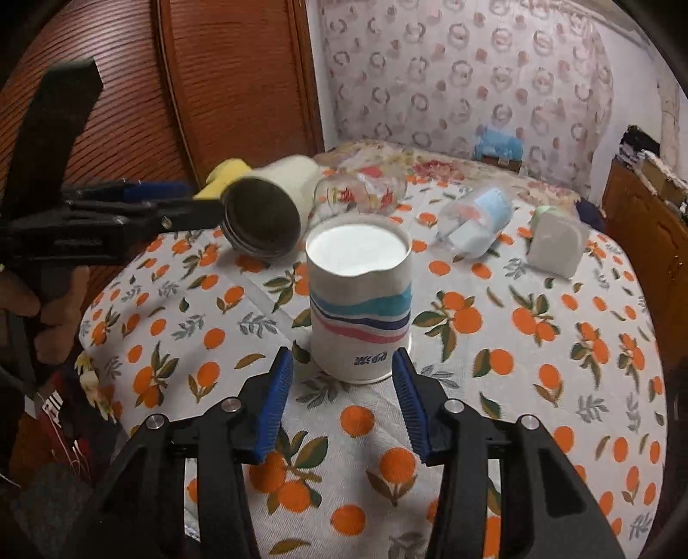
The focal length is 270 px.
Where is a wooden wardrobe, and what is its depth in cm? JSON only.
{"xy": [206, 82], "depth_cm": 62.3}
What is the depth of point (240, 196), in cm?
24.1
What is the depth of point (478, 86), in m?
1.282
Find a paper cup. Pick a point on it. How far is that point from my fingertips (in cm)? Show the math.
Where the fingertips would meet: at (344, 363), depth ≈ 12.9 cm
Paper cup: at (359, 255), depth ≈ 12.2 cm
Forward = object depth - fingertip depth = 12.2 - 12.9 = -0.7 cm
Right of the fingertips ≈ 0.7 cm
Down from the fingertips ≈ -5.3 cm
Distance = sqrt(forward^2 + right^2 + down^2) = sqrt((-0.7)^2 + 0.7^2 + (-5.3)^2) = 5.4 cm
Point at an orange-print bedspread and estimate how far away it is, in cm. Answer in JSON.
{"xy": [197, 317], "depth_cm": 21.8}
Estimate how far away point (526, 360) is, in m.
0.155
